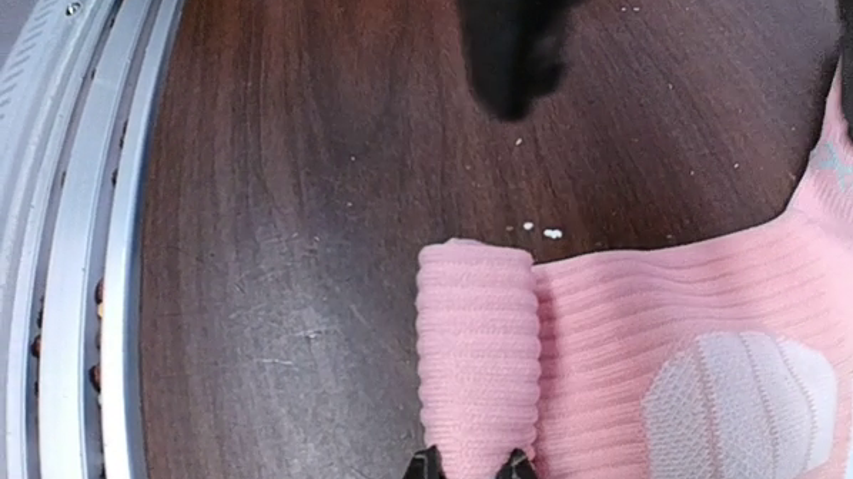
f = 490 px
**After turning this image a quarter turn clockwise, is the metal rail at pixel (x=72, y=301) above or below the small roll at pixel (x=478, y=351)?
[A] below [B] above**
[B] above

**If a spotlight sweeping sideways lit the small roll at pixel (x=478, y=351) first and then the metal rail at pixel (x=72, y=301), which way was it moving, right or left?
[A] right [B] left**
[B] left

